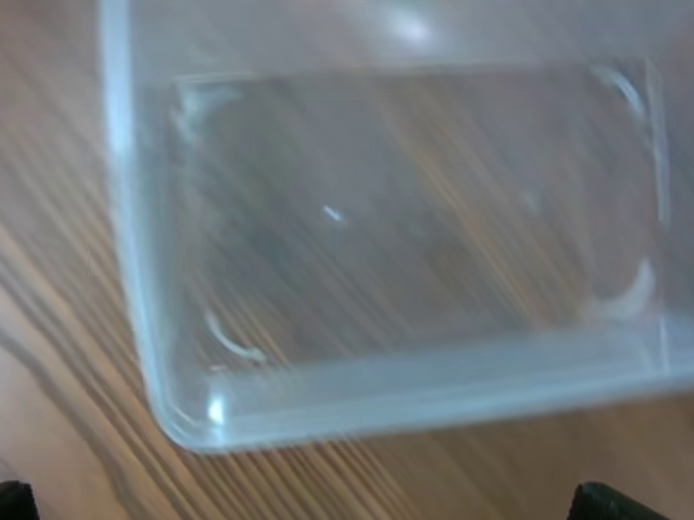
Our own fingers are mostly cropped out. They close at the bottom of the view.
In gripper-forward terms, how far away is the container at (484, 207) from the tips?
25.1cm
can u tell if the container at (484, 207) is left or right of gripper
Right
